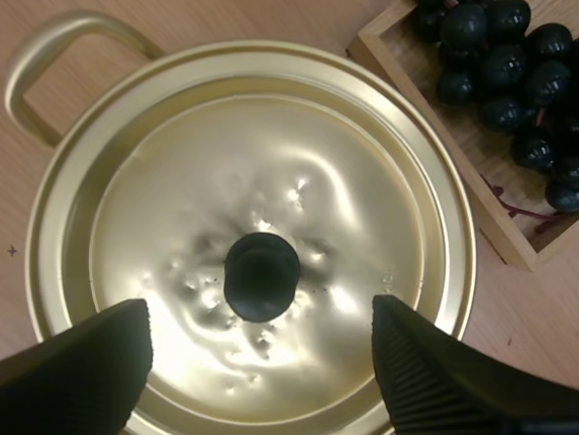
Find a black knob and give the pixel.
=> (x=262, y=277)
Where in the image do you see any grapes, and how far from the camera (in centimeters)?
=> (x=520, y=58), 17.6 cm
